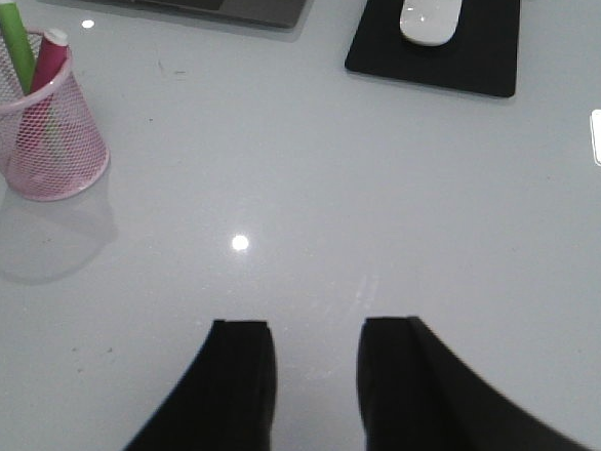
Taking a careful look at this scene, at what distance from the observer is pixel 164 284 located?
1.187 feet

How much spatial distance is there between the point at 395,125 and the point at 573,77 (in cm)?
19.1

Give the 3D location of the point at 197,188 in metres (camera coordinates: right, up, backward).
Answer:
(-0.084, 0.030, -0.412)

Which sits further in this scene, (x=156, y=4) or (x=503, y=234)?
(x=156, y=4)

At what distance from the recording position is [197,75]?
49.2cm

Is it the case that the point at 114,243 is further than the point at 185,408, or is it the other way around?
the point at 114,243

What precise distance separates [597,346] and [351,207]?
19.3cm

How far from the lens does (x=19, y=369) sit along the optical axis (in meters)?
0.33

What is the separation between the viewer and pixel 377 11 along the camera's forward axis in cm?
54.9

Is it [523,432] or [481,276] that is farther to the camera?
[481,276]

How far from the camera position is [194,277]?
365mm

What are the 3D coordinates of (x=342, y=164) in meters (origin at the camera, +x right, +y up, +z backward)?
(0.035, 0.052, -0.426)

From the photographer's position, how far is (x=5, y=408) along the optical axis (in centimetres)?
31.4

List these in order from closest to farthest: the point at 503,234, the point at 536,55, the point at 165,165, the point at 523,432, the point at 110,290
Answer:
the point at 523,432
the point at 110,290
the point at 503,234
the point at 165,165
the point at 536,55

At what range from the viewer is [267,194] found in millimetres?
408

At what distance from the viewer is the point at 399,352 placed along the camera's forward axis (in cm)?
10.2

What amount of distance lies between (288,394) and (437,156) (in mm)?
236

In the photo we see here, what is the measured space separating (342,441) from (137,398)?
128 millimetres

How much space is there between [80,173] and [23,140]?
0.05m

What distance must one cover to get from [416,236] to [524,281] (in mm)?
81

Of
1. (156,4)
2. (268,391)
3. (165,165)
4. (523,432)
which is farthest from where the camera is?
(156,4)

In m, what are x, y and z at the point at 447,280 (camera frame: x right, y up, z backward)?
(0.106, -0.039, -0.363)

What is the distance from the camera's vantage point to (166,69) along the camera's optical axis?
19.57 inches
